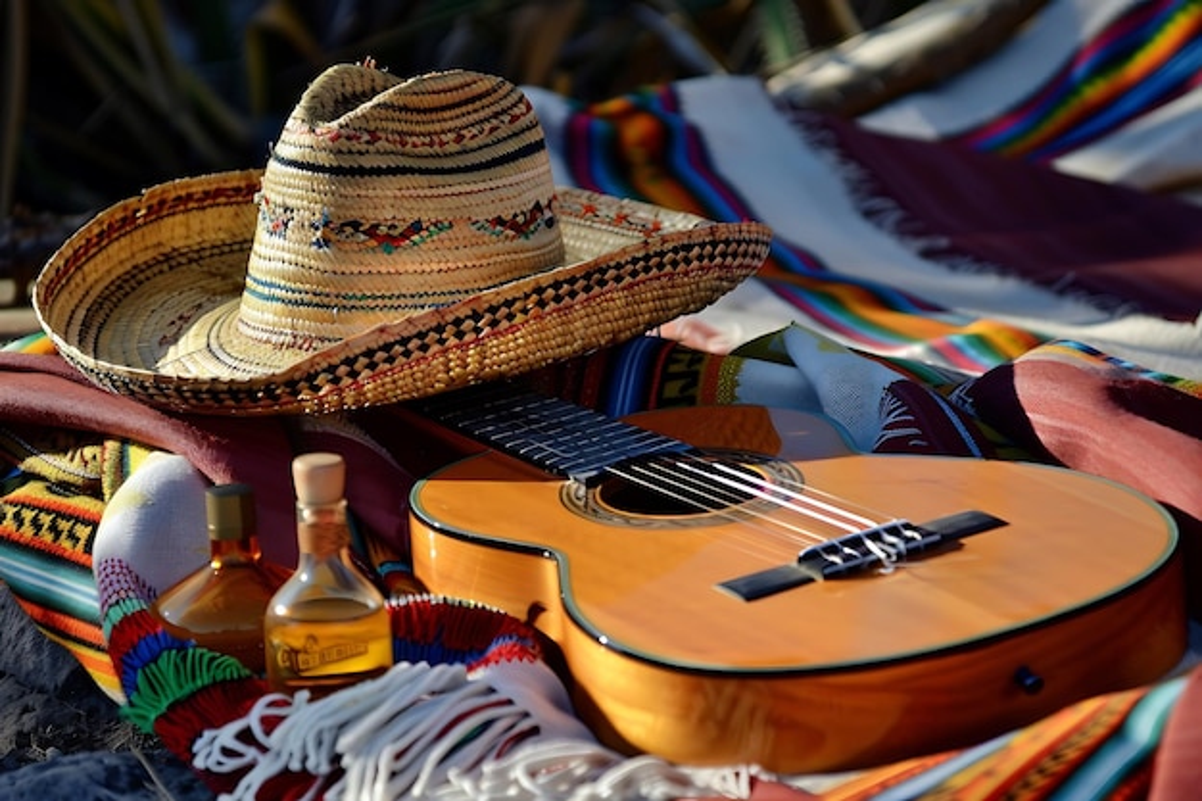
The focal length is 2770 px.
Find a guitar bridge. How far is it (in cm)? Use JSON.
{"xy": [861, 554], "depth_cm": 150.3}
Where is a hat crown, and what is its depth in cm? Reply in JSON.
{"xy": [396, 204], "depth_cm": 180.7}
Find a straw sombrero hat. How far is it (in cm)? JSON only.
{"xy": [373, 262], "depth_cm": 182.2}
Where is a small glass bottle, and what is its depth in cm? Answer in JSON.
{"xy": [325, 594], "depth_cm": 146.8}
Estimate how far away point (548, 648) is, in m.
1.54
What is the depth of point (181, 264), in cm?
207.7
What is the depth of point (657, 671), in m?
1.42
